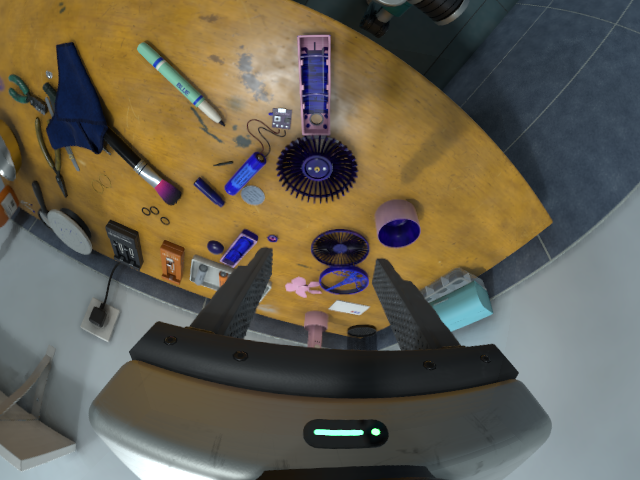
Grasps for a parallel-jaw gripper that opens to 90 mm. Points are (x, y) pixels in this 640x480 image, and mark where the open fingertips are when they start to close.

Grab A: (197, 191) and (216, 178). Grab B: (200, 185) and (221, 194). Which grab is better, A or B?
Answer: A

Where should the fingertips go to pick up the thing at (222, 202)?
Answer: [[191, 173], [229, 207]]

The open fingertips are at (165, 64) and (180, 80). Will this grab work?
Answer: No

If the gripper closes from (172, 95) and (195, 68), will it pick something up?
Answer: Yes

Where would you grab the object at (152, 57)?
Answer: [[174, 93], [192, 70]]

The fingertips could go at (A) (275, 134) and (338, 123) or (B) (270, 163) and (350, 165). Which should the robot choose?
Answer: A

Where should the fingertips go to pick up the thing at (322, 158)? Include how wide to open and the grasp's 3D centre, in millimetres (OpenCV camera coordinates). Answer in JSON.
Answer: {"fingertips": [[276, 147], [360, 153]], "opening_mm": 90, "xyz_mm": [-1, -96, 252]}

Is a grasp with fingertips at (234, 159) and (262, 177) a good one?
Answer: Yes

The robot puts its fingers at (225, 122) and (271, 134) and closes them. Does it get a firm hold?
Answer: No

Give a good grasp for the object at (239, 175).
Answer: [[234, 159], [261, 179]]

